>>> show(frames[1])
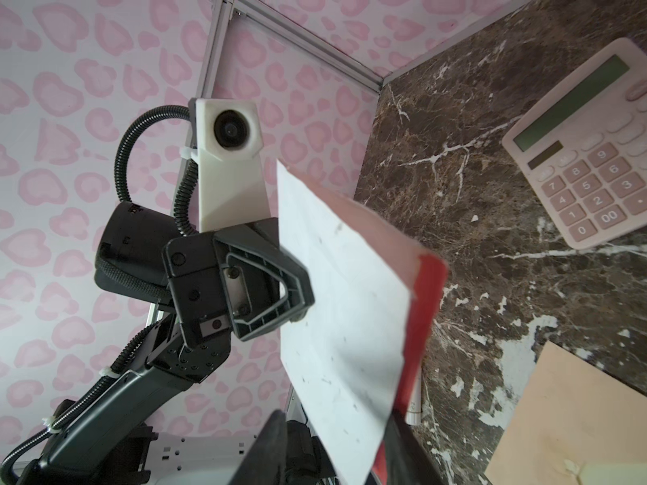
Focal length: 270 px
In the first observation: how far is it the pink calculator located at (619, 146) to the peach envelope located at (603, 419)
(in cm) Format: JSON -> {"estimate_cm": 22.5}
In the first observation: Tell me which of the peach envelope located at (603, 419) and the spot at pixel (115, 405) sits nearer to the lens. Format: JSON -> {"estimate": "peach envelope located at (603, 419)"}
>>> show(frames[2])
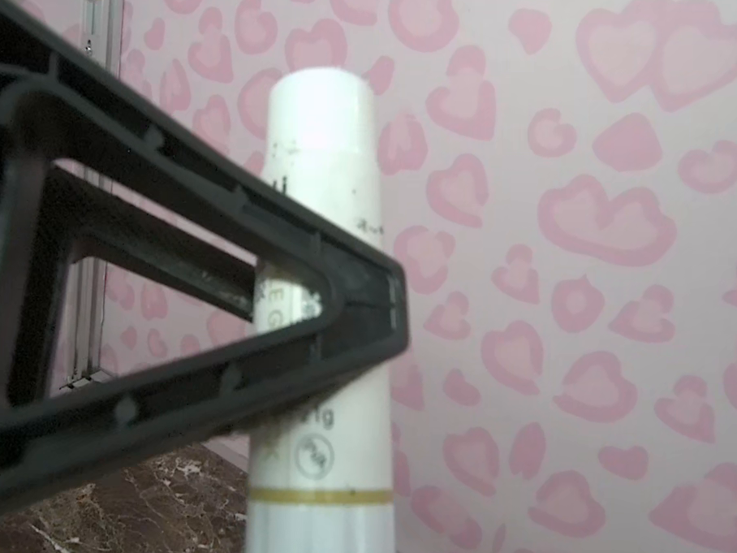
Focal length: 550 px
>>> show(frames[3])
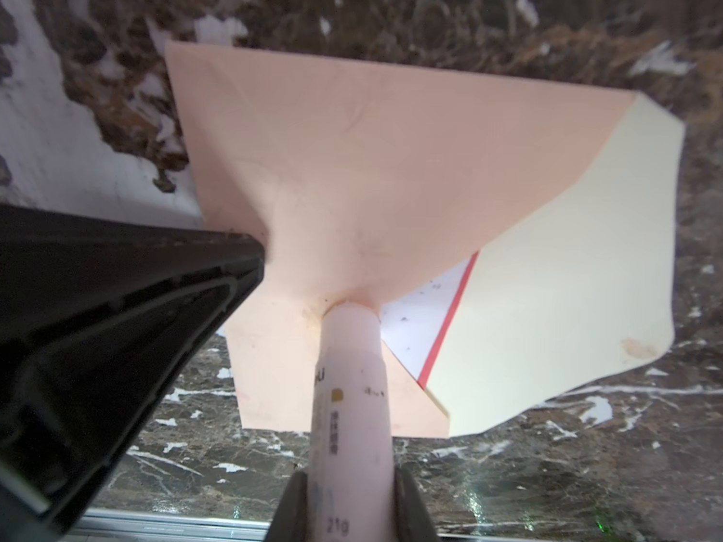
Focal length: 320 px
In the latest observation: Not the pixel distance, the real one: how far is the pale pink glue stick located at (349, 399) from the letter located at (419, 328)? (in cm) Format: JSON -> {"estimate_cm": 4.8}
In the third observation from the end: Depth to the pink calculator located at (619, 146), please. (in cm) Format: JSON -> {"estimate_cm": 23.4}
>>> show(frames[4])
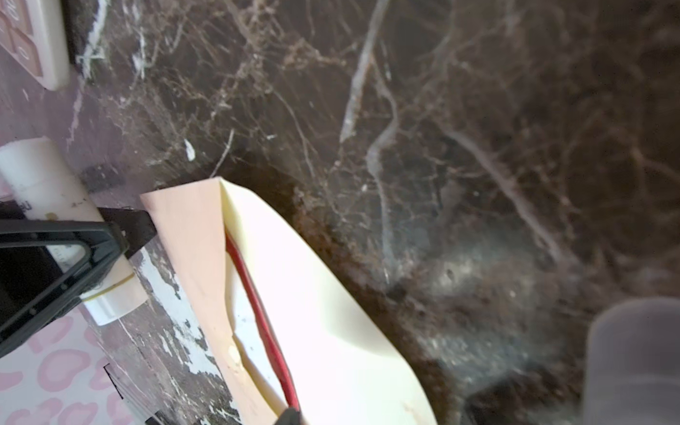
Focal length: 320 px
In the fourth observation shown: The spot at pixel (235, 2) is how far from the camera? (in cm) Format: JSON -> {"estimate_cm": 9.4}
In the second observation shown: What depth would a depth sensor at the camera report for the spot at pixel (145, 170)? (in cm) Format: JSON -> {"estimate_cm": 8.3}
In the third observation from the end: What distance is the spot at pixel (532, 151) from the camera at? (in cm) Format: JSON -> {"estimate_cm": 50.4}
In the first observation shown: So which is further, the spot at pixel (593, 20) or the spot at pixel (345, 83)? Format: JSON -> {"estimate": "spot at pixel (345, 83)"}
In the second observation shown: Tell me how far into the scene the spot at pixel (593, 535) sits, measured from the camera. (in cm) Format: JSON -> {"estimate_cm": 53.9}
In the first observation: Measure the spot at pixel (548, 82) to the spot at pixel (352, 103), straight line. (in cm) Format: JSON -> {"estimate_cm": 50.1}
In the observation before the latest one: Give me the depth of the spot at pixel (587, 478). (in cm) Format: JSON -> {"estimate_cm": 21.4}
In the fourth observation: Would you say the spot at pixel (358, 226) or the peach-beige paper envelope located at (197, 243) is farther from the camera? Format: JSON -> {"estimate": "peach-beige paper envelope located at (197, 243)"}
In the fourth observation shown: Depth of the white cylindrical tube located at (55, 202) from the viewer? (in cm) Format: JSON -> {"estimate_cm": 17.5}
